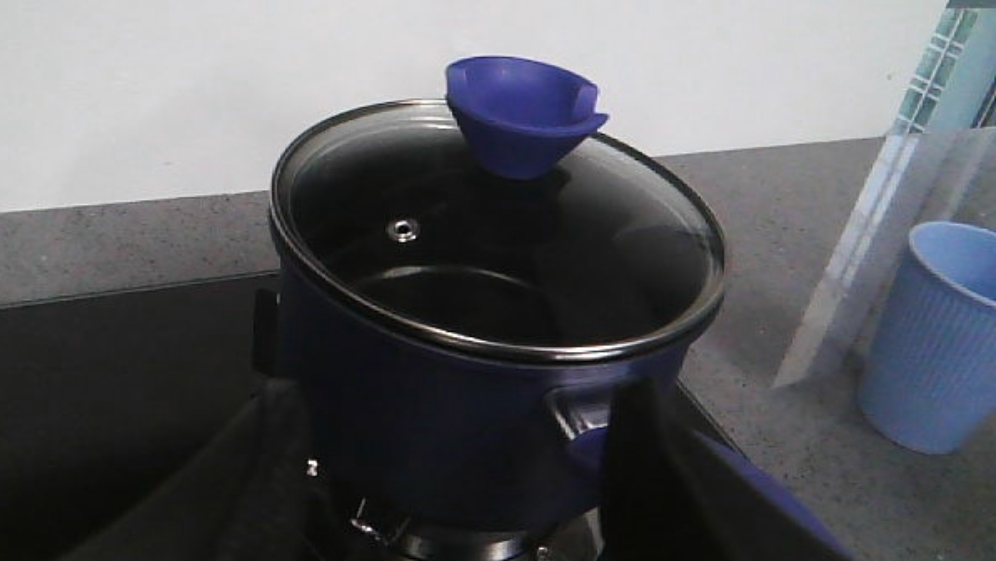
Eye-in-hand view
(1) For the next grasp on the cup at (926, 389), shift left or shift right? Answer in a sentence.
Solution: From the hand's current position, the cup at (926, 389) is to the right.
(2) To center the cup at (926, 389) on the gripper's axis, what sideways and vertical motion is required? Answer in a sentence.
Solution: The alignment correction needed for the cup at (926, 389) in the gripper's own frame is 24.0 centimeters to the right and 16.3 centimeters down.
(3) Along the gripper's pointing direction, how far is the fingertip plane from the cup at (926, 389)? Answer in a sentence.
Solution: Only counting the approach direction, the cup at (926, 389) is forward of the fingertip plane by 26.3 centimeters.
